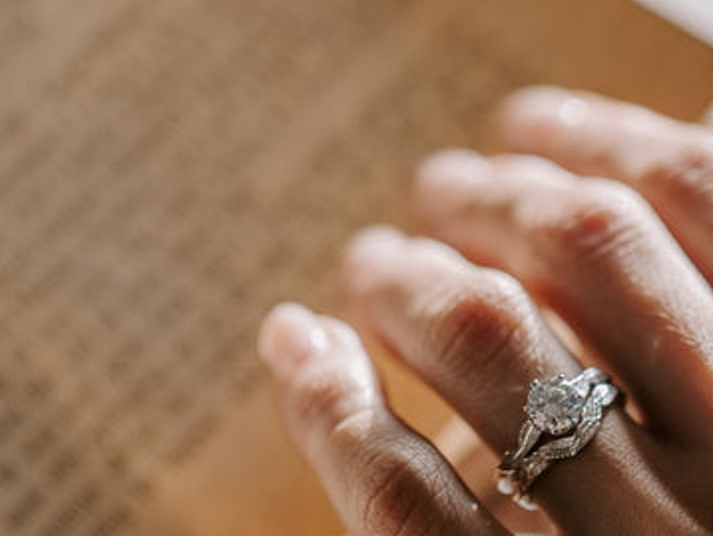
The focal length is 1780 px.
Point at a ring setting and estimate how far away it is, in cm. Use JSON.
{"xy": [554, 427], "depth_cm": 21.6}
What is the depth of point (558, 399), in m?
0.217
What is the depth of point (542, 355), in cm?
22.4
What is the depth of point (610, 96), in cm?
26.1
